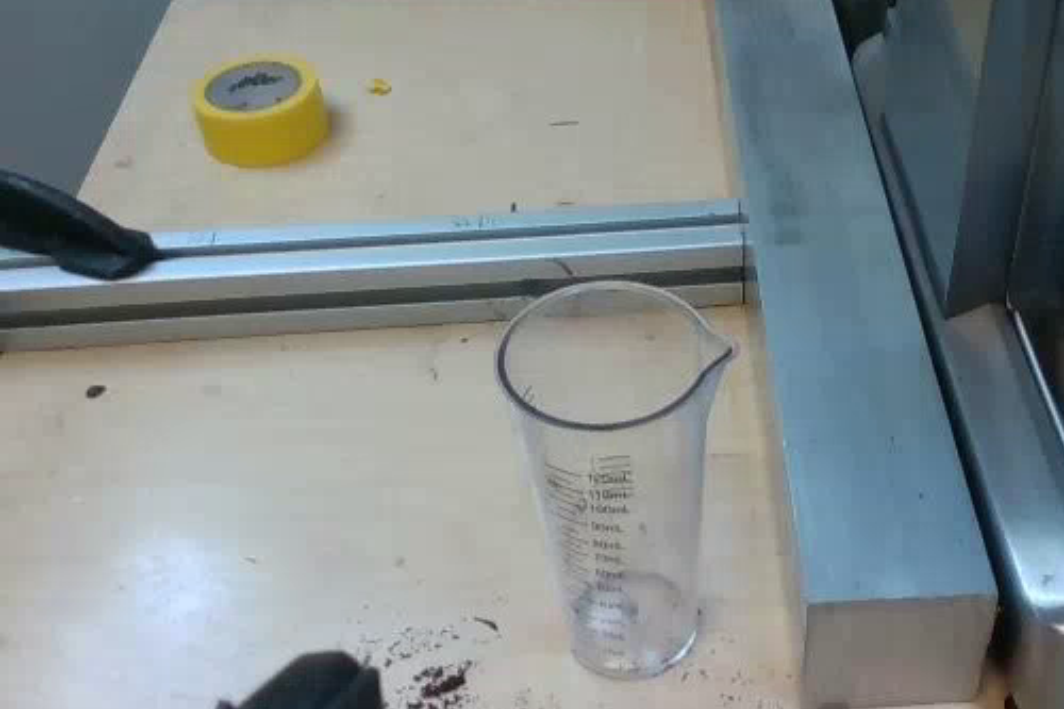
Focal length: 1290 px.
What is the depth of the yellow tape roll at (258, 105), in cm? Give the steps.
True size ≈ 5.2 cm
Opposite edges: (200, 127), (320, 97)
Apparent size = √((320 − 200)² + (127 − 97)²) = 124 px
Depth = focal length × true size ÷ apparent size = 1290 × 5.2 ÷ 124 = 54.1 cm
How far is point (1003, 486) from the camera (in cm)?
35.9
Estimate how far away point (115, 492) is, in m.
0.43
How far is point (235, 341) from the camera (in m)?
0.49
